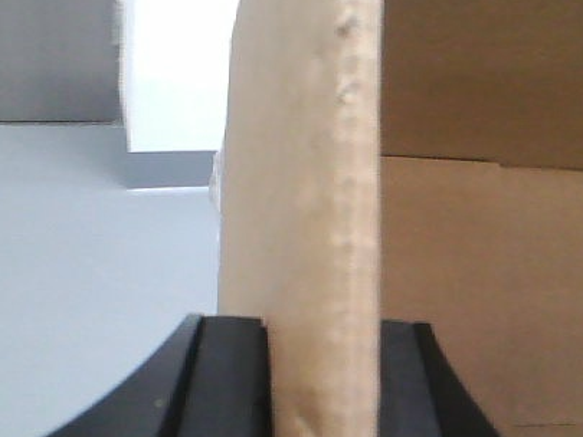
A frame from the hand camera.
Which one is deeper in the image, the spot at [523, 371] or the spot at [356, 350]? Reply in plain English. -> The spot at [523, 371] is more distant.
The spot at [567, 324] — depth? (in centimetres) Reply in plain English. -> Looks like 35.3cm.
The spot at [438, 158] to the spot at [356, 350], how far? (in centimetres) Reply in plain English. -> It comes to 28.4cm.
what depth is the spot at [313, 377] at
(in centimetres) Reply in plain English. -> The depth is 8.1cm.
Please determine how far apart the spot at [295, 314] and the spot at [313, 377] are. (in centimetres) Reply in plain English. -> My estimate is 1.2cm.
What's the depth of the spot at [295, 314] in this frame? (in centimetres) Reply in plain English. -> It's roughly 9.2cm from the lens.
So how far is the spot at [523, 371] from the spot at [567, 324]? (in centimetres) Reply in plain English. -> Roughly 3.4cm in a straight line.
